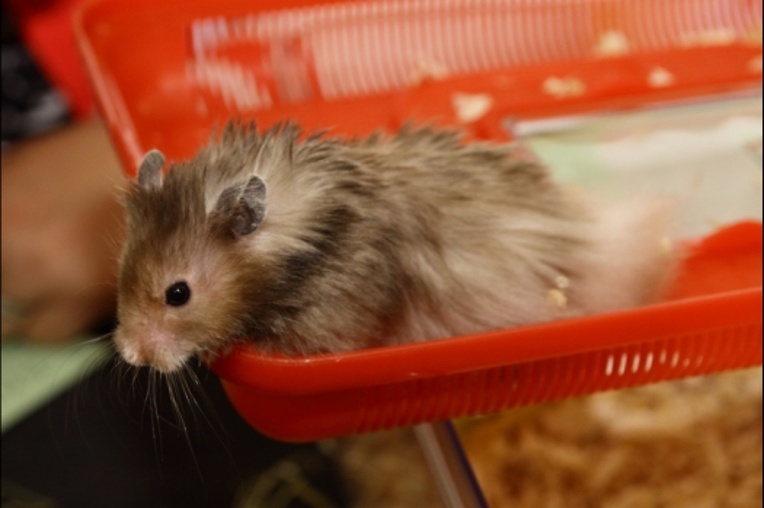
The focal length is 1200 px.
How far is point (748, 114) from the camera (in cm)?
36.2
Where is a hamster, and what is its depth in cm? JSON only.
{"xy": [363, 245], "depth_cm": 26.2}
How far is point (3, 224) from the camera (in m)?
0.376
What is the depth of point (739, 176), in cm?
34.1
